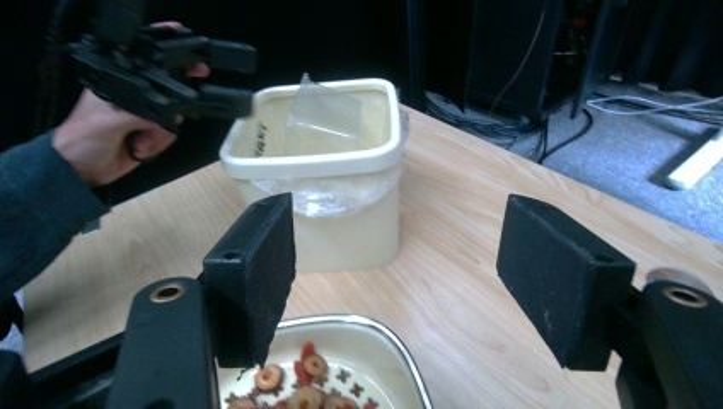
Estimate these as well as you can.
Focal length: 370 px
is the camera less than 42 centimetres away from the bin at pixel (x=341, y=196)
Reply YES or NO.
YES
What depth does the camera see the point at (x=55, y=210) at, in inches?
12.4 inches
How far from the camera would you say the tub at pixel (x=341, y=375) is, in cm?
20.7 centimetres
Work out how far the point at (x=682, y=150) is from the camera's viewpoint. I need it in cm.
142.6 centimetres
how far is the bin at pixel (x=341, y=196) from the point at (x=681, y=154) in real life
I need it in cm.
167.1 centimetres
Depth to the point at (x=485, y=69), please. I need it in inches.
60.3 inches
